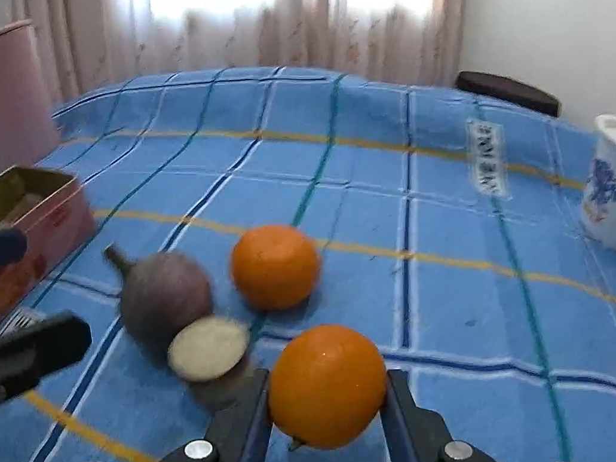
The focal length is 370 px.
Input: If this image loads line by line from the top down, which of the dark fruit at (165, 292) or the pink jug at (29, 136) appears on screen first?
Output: the pink jug
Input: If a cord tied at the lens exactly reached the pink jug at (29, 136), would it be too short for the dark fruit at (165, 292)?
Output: no
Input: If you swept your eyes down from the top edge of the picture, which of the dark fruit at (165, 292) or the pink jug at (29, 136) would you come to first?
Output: the pink jug
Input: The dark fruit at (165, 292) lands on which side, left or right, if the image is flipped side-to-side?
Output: right
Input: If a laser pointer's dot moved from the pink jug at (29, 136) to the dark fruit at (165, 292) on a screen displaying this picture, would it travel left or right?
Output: right
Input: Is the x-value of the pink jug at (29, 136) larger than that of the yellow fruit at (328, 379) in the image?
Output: no
